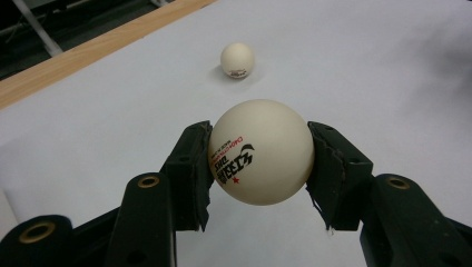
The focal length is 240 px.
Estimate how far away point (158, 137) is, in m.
0.248
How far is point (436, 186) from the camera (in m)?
0.205
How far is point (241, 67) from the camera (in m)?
0.273
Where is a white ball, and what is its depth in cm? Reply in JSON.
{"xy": [261, 147], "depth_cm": 6.8}
